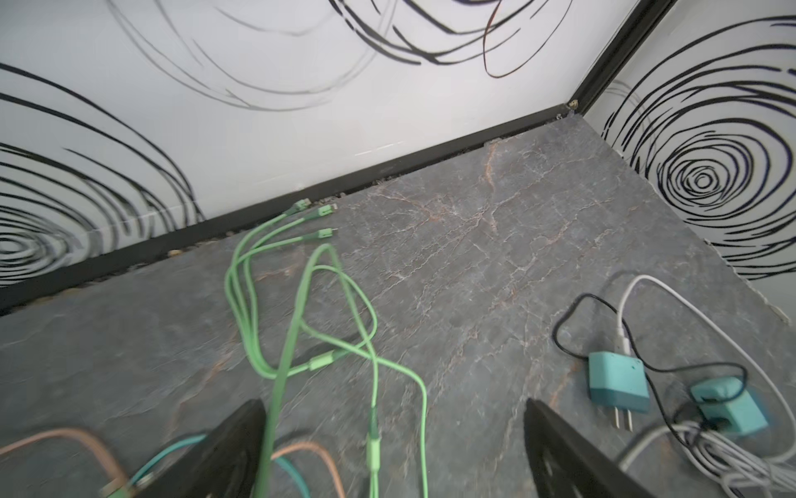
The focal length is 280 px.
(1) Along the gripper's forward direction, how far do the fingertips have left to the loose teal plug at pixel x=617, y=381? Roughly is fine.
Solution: Estimated 11cm.
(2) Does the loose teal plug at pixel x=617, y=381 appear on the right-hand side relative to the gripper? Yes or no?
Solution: Yes
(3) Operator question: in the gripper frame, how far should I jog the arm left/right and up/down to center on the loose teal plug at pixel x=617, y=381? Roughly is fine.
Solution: Shift 21cm right and 13cm down.
